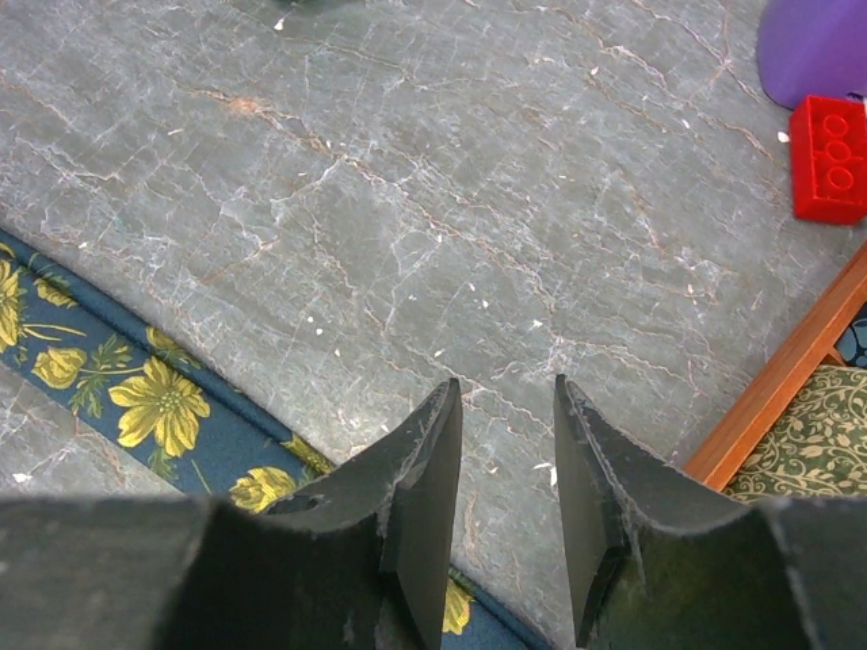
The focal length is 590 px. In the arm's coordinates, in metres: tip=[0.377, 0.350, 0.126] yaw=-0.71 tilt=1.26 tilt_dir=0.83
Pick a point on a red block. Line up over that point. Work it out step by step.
Red block: pixel (833, 182)
Where the gripper would land: (486, 458)
Error right in the image ≈ 0.171 m
Error up in the image ≈ 0.135 m
Image right, in the arm's axes = (cos(yaw), sin(yaw)) = (cos(-0.71), sin(-0.71)) = (0.758, -0.652)
Image up, in the arm's axes = (-sin(yaw), cos(yaw)) = (0.652, 0.758)
Move = error right · image right + error up · image up = 0.171 · (0.758, -0.652) + 0.135 · (0.652, 0.758) = (0.218, -0.009) m
New position = tip + move = (0.377, 0.350) + (0.218, -0.009) = (0.595, 0.341) m
Distance to move = √(0.218² + (-0.009)²) = 0.218 m
Lined up before the move (within 0.02 m)? 0.218 ≥ 0.02, so no
